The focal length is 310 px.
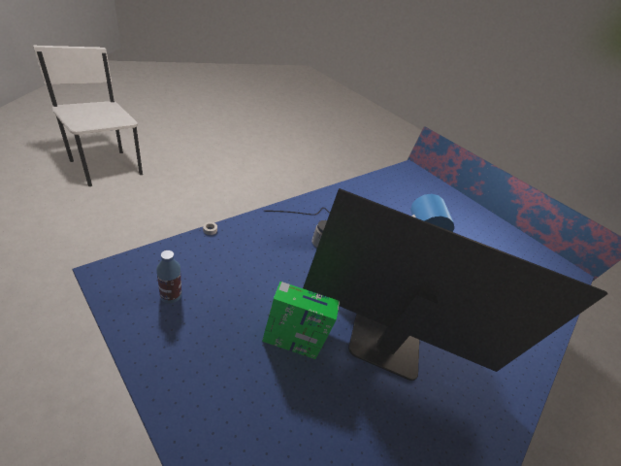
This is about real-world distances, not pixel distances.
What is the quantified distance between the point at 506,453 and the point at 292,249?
0.87 m

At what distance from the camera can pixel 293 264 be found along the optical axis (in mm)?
1138

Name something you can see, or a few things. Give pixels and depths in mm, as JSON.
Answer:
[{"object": "box", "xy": [300, 320], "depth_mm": 788}, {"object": "monitor", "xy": [427, 272], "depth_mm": 761}, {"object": "bottle", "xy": [169, 278], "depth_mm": 836}]

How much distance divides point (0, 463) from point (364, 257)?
5.266 ft

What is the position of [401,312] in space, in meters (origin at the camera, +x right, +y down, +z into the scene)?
(0.249, 0.217, 0.849)

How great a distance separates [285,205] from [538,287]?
0.96 m

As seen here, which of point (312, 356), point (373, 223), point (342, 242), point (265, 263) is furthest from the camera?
point (265, 263)

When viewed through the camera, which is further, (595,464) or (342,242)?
(595,464)

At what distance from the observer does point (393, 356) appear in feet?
3.10

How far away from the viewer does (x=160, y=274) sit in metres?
0.83

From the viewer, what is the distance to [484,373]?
991mm

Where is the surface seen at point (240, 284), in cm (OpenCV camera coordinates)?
(-23.1, 17.0, 101.6)

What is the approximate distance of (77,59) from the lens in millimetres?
2183

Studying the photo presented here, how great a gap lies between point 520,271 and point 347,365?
51.2 centimetres

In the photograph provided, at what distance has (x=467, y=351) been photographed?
0.88m

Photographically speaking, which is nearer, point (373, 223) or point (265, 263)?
point (373, 223)

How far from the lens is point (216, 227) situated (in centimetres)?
115.6

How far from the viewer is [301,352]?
883 mm
